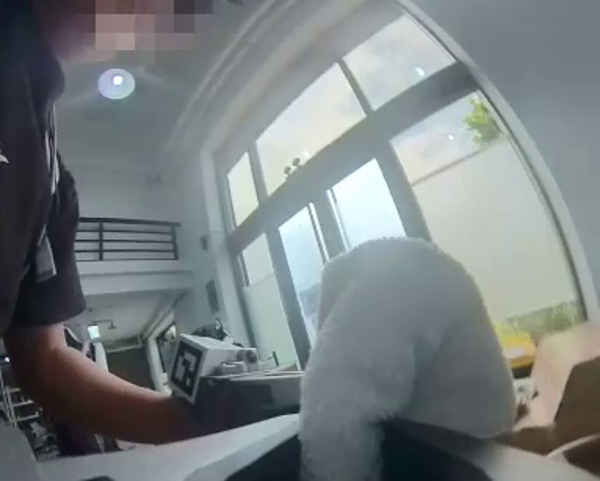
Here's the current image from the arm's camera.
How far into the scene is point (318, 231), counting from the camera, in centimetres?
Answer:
258.3 cm
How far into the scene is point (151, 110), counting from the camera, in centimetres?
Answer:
357.3 cm
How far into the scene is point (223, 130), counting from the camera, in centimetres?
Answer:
404.8 cm
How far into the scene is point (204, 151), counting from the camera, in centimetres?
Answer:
424.7 cm
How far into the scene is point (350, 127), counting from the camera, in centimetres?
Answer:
240.2 cm
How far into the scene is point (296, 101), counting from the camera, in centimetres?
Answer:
308.3 cm
